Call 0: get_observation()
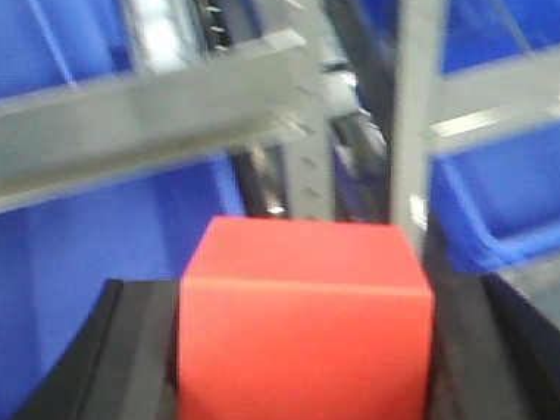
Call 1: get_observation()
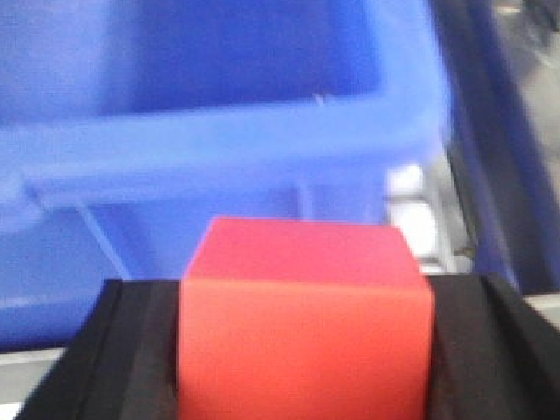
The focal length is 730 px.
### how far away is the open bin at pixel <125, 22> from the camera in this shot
445 mm

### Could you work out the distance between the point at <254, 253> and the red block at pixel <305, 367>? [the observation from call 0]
18 mm

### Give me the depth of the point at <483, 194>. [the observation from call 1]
433 mm

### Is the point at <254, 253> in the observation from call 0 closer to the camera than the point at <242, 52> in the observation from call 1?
yep

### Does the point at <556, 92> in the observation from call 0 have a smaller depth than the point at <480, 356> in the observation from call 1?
nope

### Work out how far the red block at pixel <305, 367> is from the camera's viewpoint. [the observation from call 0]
95 mm

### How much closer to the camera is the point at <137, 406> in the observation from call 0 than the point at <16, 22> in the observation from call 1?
365 mm

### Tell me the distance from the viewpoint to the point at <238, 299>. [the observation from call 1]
94 mm

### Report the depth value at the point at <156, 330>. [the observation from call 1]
98 mm

